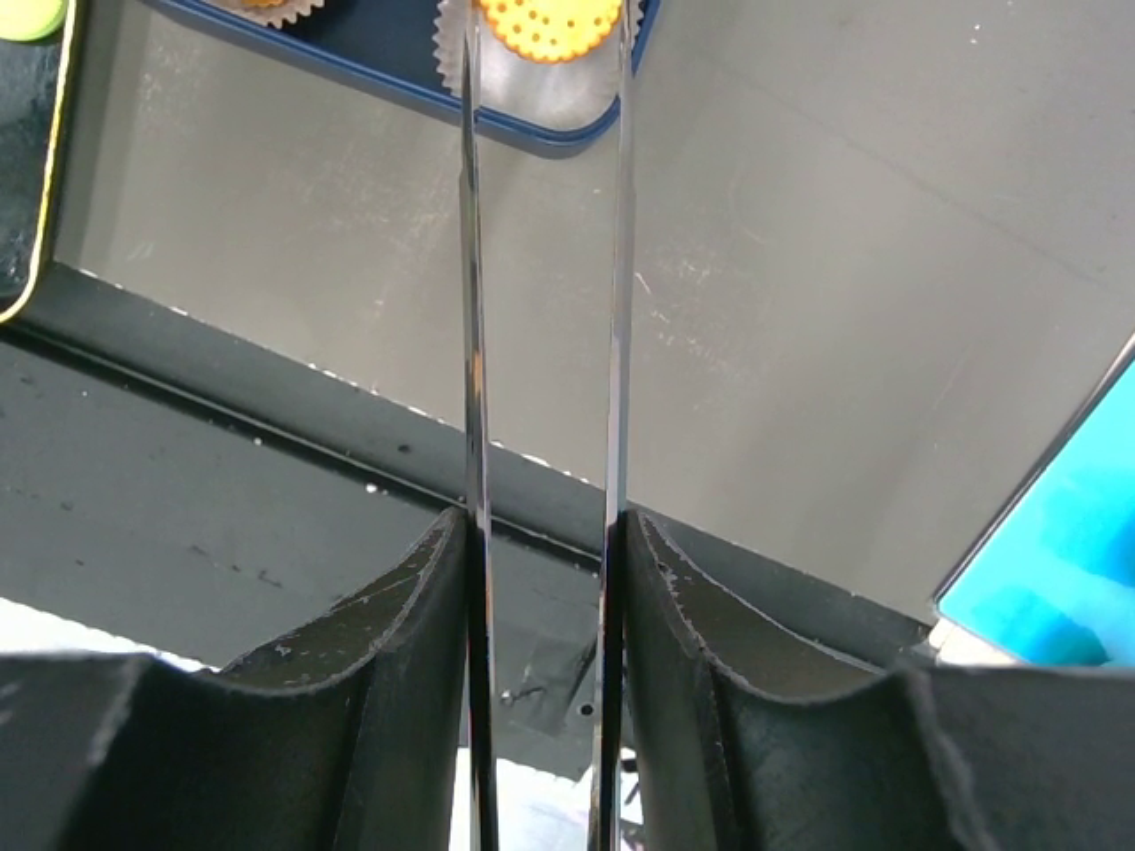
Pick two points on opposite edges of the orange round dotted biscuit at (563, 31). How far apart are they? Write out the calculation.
Actual span ≈ 3.5 cm
Edges: (493, 31), (610, 31)
Span in the image = 610 - 493 = 117 px
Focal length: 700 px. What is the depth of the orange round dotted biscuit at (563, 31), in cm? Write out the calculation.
Depth = focal length × actual span / span in the image = 700 × 3.5 / 117 = 20.9 cm
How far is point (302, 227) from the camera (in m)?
0.282
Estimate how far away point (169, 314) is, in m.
0.299
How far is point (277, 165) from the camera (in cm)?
27.5
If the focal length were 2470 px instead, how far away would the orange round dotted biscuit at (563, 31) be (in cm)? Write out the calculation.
Depth = focal length × actual span / span in the image = 2470 × 3.5 / 117 = 73.9 cm
